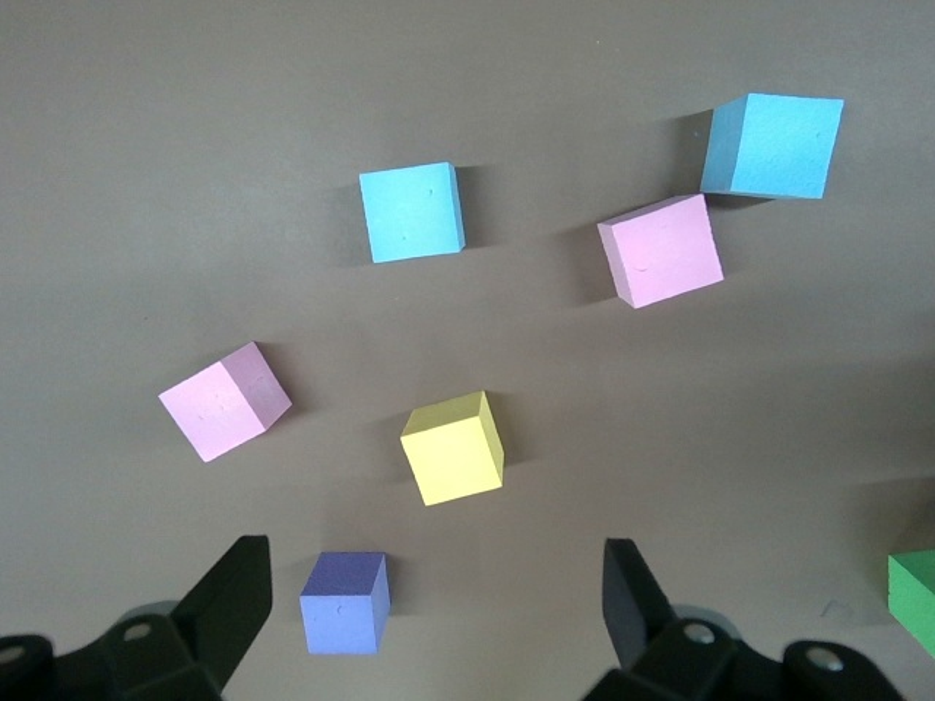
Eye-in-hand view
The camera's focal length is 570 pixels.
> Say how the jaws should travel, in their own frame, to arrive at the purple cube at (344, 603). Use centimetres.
That's 9.6 cm left, 16.8 cm down and 28.9 cm forward.
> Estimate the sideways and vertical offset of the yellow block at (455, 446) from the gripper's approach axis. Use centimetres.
The alignment correction needed for the yellow block at (455, 446) in the end effector's frame is 0.3 cm left and 2.7 cm down.
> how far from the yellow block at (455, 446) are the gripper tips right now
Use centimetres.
The fingertips are 25.7 cm from the yellow block at (455, 446).
